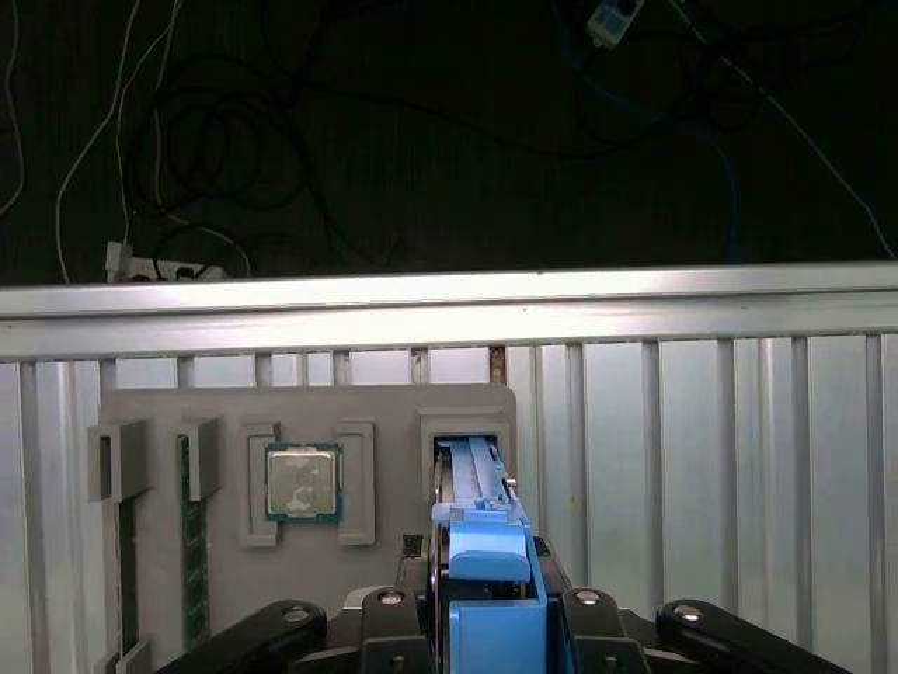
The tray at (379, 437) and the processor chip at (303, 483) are 4.2 centimeters apart.
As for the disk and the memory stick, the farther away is the memory stick.
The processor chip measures 3.6 centimeters across.
